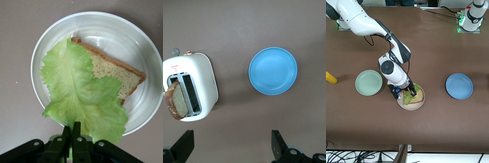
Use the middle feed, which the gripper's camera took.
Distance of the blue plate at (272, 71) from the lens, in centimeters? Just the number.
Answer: 55.6
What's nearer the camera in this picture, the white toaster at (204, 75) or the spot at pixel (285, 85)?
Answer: white toaster at (204, 75)
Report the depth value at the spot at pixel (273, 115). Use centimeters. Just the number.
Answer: 61.3
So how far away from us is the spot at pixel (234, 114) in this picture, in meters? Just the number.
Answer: 0.614
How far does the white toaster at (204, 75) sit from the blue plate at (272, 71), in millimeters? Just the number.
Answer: 277
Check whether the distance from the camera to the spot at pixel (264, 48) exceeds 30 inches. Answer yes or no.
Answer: no
